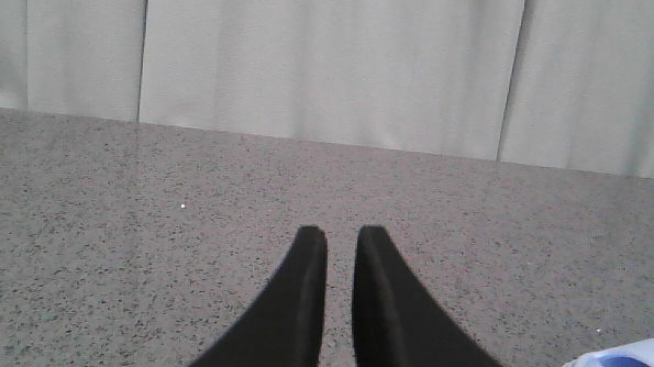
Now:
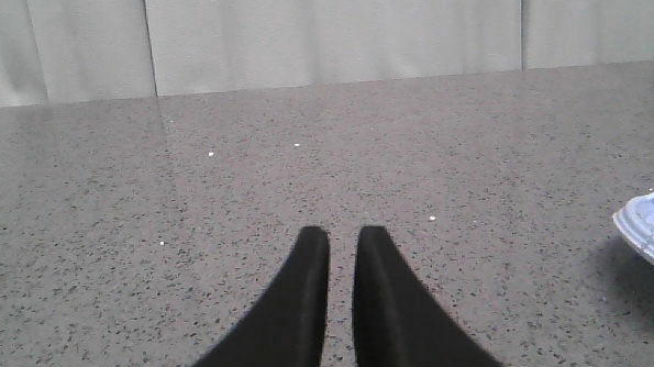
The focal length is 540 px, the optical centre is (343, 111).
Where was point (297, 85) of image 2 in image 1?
[278, 135]
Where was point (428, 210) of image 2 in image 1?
hidden
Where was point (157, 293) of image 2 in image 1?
[108, 366]
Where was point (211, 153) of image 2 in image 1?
[183, 201]
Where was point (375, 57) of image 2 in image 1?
[359, 123]
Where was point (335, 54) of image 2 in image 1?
[322, 112]
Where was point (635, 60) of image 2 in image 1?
[602, 173]
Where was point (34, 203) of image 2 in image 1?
out of view
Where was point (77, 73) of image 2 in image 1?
[62, 83]
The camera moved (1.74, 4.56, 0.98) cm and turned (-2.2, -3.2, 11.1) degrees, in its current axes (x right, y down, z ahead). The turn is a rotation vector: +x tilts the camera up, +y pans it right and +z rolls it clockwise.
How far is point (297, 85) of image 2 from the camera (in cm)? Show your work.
Match in image 1: (278, 135)
Lens distortion: small
Corrected for the turn = (278, 135) rotated by (2.2, 3.2, -11.1) degrees = (312, 123)
Shift in y = 123 - 85 = 38 px
Pixels from centre = 123 - 111 = 12 px
Depth = (focal length * move down - pixels from centre * move ahead) / shift = (540 * 4.56 - 12 * 0.98) / 38 = (2462.4 - 11.76) / 38 = 2450.64 / 38 = 64.5 cm
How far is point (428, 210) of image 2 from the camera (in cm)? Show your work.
Match in image 1: hidden, so can't triangulate
Depth by eye ≈ 34.7 cm
